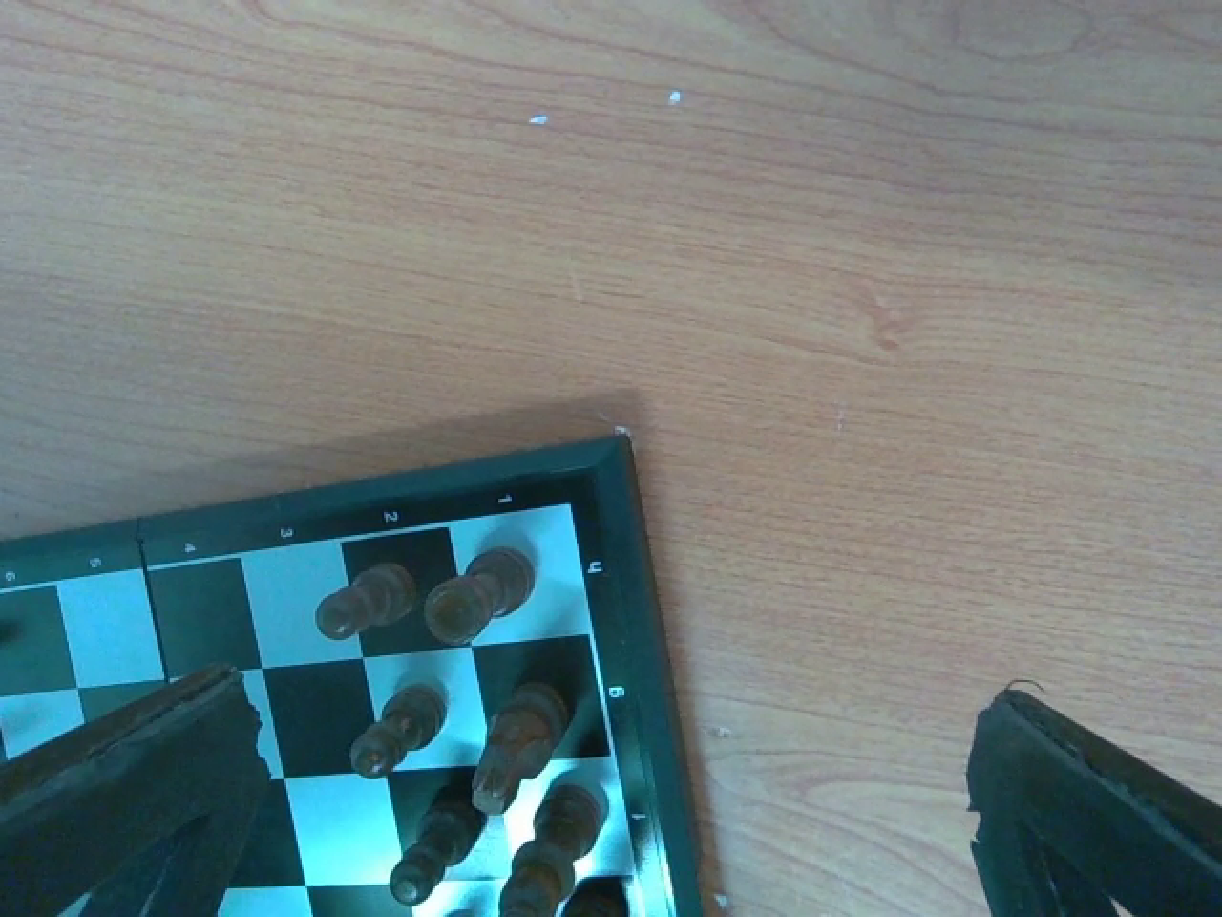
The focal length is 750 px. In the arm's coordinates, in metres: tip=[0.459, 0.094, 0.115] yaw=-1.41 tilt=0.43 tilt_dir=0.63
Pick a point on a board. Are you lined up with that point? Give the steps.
Board: at (111, 610)
Spot straight below the gripper: (700, 564)
Offset right in the picture ≈ -0.167 m
Offset up in the picture ≈ -0.019 m
Picture right, in the arm's axes = (cos(yaw), sin(yaw)) = (cos(-1.41), sin(-1.41)) = (0.160, -0.987)
Picture up, in the arm's axes = (-sin(yaw), cos(yaw)) = (0.987, 0.160)
Move = offset right * picture right + offset up * picture up = -0.167 * (0.160, -0.987) + (-0.019) * (0.987, 0.160) = (-0.045, 0.162) m
New position = tip + move = (0.459, 0.094) + (-0.045, 0.162) = (0.414, 0.256) m
Distance to move = sqrt((-0.045)^2 + 0.162^2) = 0.168 m
Lined up (within 0.02 m)? 0.168 >= 0.02, so no
